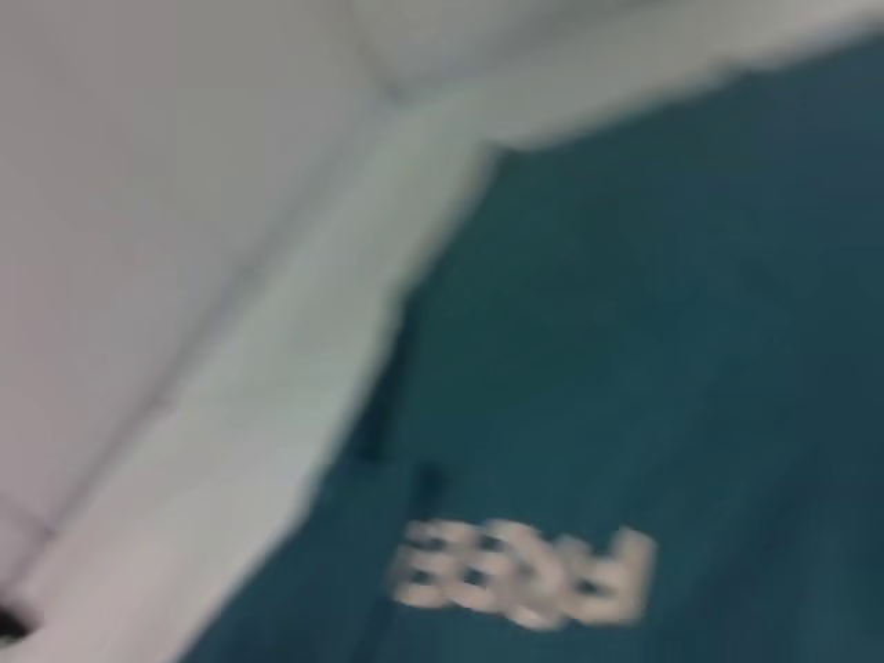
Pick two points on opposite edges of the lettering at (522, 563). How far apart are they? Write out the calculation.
Actual size ≈ 5.5 cm
Opposite edges: (519, 625), (525, 524)
Size in the image = √((525 − 519)² + (625 − 524)²) = 101 px
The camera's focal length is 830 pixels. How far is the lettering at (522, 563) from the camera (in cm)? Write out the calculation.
Depth = focal length × actual size / size in the image = 830 × 5.5 / 101 = 45.2 cm
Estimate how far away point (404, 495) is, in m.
0.54
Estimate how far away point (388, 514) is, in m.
0.53
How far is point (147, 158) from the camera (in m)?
1.04
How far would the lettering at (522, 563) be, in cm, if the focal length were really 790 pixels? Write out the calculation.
Depth = focal length × actual size / size in the image = 790 × 5.5 / 101 = 43.0 cm
